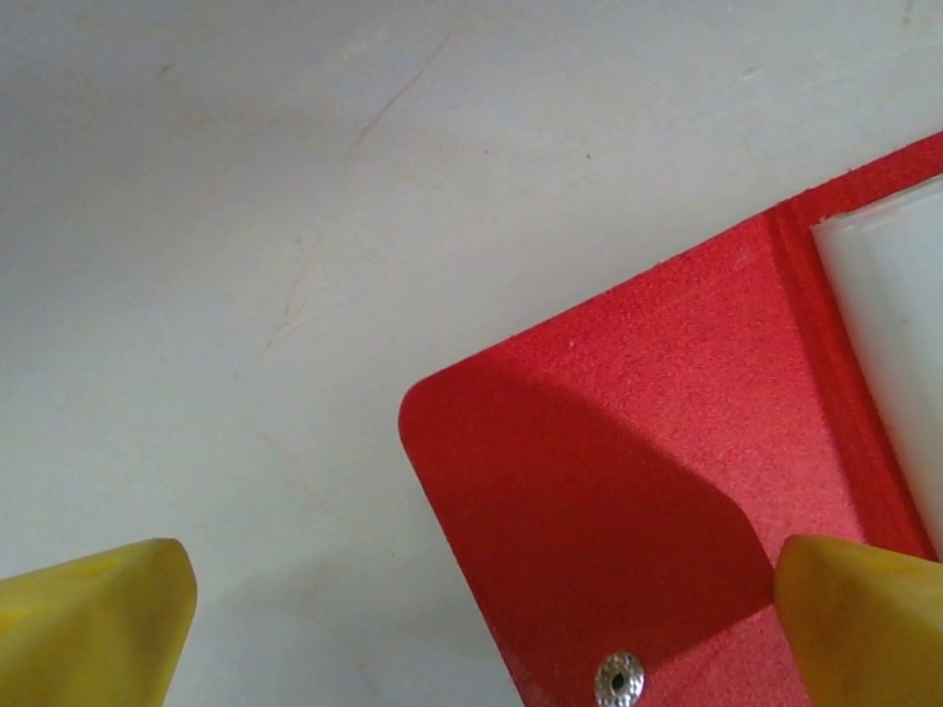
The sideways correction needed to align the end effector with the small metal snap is 1 inch to the right.
